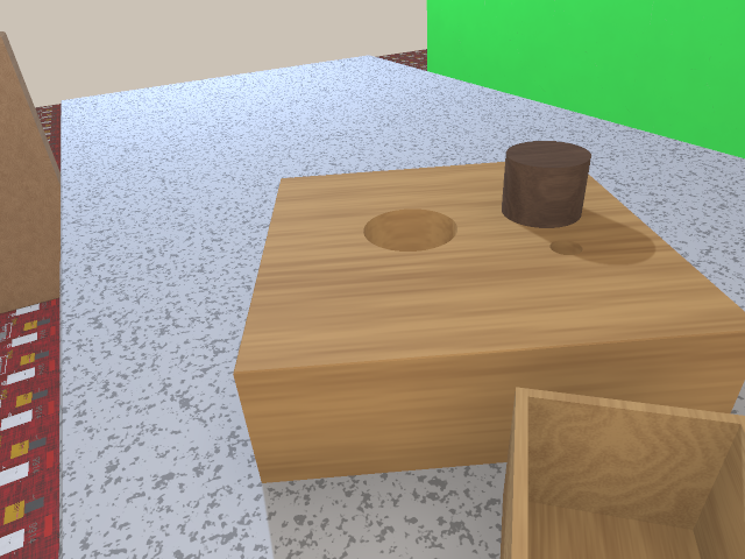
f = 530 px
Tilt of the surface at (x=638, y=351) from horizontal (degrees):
90°
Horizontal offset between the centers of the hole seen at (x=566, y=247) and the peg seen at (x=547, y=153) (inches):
1.6 inches
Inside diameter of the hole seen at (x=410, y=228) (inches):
1.9 inches
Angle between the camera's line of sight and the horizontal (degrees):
32°
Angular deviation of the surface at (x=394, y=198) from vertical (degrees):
90°
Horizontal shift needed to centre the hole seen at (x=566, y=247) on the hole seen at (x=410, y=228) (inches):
2.9 inches
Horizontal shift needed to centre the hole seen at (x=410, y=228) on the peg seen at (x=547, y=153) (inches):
2.7 inches
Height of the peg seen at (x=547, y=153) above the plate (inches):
1.2 inches
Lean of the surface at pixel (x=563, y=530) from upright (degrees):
90°
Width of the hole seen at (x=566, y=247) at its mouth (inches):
0.6 inches
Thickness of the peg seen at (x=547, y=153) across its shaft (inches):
1.6 inches
